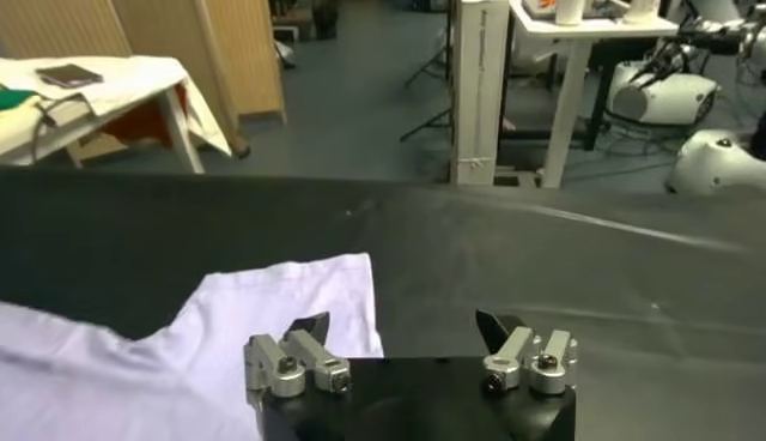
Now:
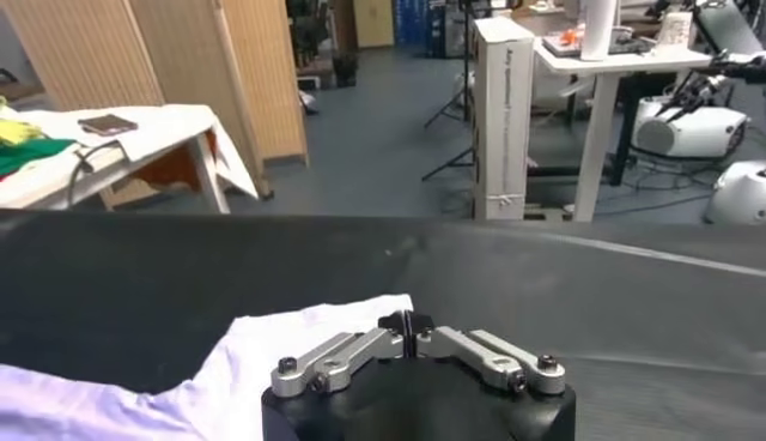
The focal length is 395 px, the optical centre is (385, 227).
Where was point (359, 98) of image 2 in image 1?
[339, 53]
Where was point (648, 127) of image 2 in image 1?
[623, 92]
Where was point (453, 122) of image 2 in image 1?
[433, 81]
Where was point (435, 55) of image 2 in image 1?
[419, 8]
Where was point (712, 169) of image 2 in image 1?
[681, 136]
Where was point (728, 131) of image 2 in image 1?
[698, 99]
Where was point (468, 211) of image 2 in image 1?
[444, 172]
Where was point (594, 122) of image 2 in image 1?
[565, 88]
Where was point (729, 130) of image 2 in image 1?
[699, 98]
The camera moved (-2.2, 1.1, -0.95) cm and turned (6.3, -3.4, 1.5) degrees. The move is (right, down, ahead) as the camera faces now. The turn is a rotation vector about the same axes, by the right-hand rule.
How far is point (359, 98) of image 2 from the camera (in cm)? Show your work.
Match in image 1: (339, 53)
Lens distortion: small
Without the rotation = (339, 53) rotated by (-6.3, 3.4, -1.5) degrees = (360, 104)
Parallax in y = 104 − 98 = 6 px, too small to triangulate
Depth ≈ 435.4 cm
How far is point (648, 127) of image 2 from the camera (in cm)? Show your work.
Match in image 1: (623, 92)
Lens distortion: small
Without the rotation = (623, 92) rotated by (-6.3, 3.4, -1.5) degrees = (645, 128)
Parallax in x = 645 − 648 = -3 px, too small to triangulate
Depth ≈ 225.4 cm
